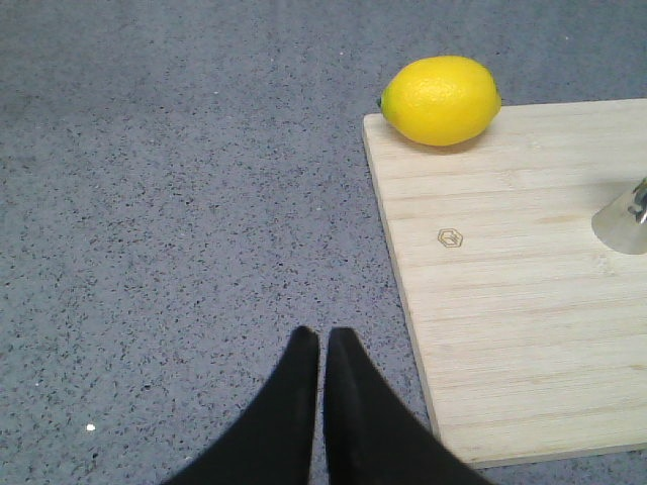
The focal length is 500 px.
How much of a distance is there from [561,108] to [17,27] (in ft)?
1.79

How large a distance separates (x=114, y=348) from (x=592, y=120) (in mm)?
407

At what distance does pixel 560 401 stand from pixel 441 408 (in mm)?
65

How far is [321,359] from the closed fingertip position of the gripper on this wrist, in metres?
0.16

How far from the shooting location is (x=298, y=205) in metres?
0.38

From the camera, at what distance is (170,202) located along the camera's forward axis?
14.90 inches

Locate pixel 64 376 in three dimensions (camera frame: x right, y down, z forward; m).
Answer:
(-0.151, 0.089, 0.292)

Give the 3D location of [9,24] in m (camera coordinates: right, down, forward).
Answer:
(-0.334, -0.210, 0.533)

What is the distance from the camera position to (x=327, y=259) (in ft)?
1.14

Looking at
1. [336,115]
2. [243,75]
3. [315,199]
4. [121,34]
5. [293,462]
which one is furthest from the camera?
[121,34]

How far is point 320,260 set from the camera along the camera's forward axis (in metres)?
0.35

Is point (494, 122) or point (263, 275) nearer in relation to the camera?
point (263, 275)

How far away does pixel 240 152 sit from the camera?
0.41m

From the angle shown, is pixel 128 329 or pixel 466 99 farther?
pixel 466 99

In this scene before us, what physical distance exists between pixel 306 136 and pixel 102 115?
0.18 meters

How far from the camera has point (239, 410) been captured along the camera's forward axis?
0.28 m

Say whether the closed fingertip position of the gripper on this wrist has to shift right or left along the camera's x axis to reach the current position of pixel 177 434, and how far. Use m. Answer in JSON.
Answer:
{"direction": "left", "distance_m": 0.079}

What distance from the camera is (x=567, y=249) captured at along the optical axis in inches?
13.28

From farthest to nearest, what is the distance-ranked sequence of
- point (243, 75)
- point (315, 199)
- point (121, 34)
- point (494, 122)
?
point (121, 34) → point (243, 75) → point (494, 122) → point (315, 199)

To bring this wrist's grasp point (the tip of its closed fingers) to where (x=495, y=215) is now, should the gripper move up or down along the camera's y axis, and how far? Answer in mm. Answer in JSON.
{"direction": "up", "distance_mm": 38}

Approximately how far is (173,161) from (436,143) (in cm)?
21.0

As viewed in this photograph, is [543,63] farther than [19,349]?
Yes

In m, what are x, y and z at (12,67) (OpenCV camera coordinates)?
(-0.300, -0.150, 0.485)

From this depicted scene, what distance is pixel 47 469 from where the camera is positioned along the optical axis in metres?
0.26

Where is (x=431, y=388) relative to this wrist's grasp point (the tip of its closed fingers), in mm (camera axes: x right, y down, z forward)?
(58, 57, 155)

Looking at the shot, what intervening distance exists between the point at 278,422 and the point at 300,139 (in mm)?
365

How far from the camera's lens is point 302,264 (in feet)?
1.13
